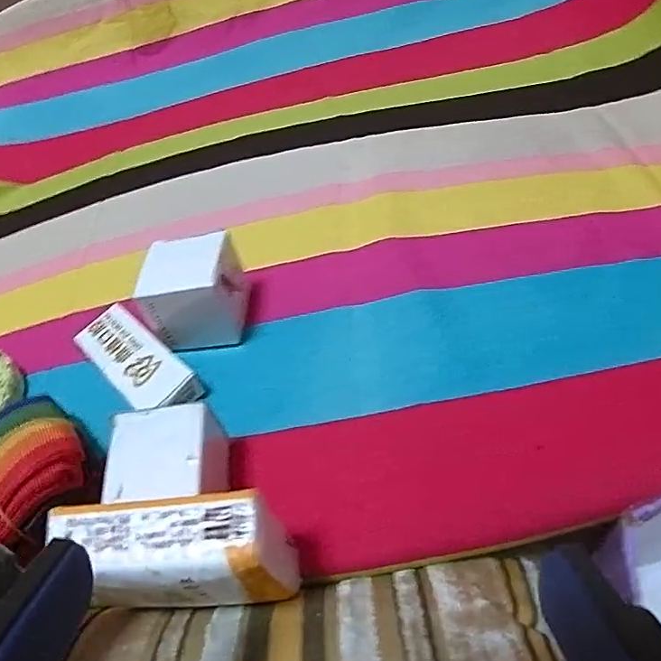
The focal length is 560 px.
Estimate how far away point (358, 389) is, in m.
0.240
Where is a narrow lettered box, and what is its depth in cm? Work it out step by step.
Pixel: (151, 377)
Edge pixels: (114, 388), (163, 343)
Span in the image = √((163 − 114)² + (388 − 343)²) = 67 px
Actual span ≈ 3.1 cm
Depth = focal length × actual span / span in the image = 560 × 3.1 / 67 = 25.9 cm
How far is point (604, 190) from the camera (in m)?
0.293
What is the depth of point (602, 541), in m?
0.193
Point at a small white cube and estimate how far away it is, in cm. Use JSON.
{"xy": [190, 292], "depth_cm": 24.1}
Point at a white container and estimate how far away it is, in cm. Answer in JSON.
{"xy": [171, 451], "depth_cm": 19.7}
